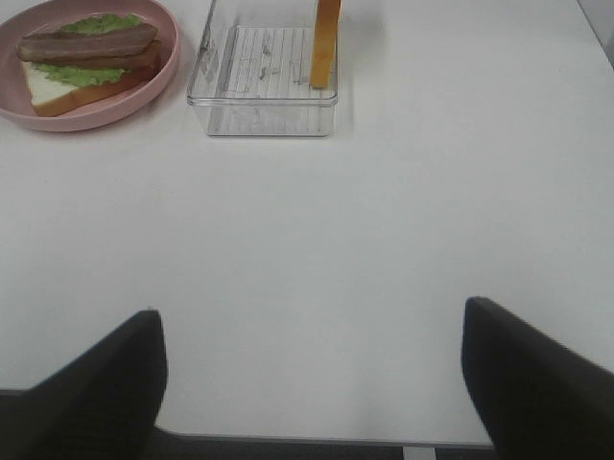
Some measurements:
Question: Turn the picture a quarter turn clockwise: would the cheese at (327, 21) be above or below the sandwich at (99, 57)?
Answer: below

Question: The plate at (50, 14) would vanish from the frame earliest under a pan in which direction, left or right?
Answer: right

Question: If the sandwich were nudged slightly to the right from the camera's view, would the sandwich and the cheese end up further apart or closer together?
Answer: closer together

